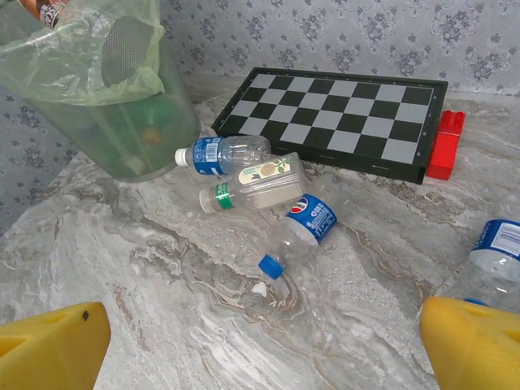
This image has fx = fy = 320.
between the black-and-white checkerboard at [370, 125] and the red block at [441, 164], the smaller one irl is the red block.
The vertical direction in the picture that takes the black-and-white checkerboard at [370, 125] to the blue-capped Pepsi bottle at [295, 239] is down.
The photo shows the red block at [441, 164], relative to the blue-capped Pepsi bottle, on the right.
Left/right direction to push the black-and-white checkerboard at [370, 125] to the blue cap at [270, 266]: left.
In image terms, the vertical direction the blue-capped Pepsi bottle must move to reach the red block at [441, 164] is up.
Sliding the blue cap at [270, 266] over to the red block at [441, 164] would move it in the image in this vertical direction: up.
